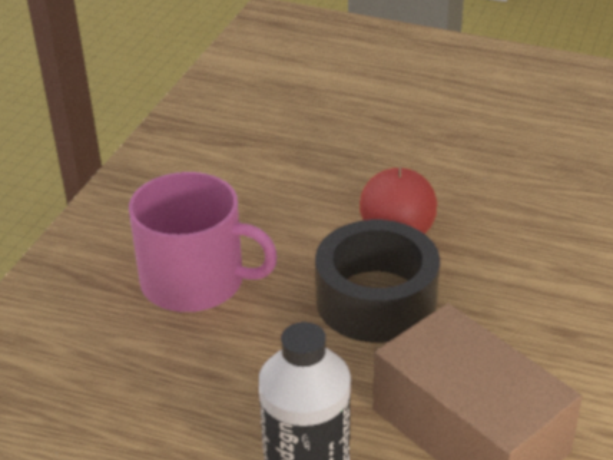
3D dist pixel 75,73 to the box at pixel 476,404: 153.9 cm.
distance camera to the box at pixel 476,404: 77.7 cm.
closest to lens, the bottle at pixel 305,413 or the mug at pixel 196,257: The bottle.
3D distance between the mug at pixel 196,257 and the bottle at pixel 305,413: 22.1 cm.
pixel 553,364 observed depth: 89.5 cm.
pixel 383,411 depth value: 85.0 cm.
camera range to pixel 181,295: 94.4 cm.
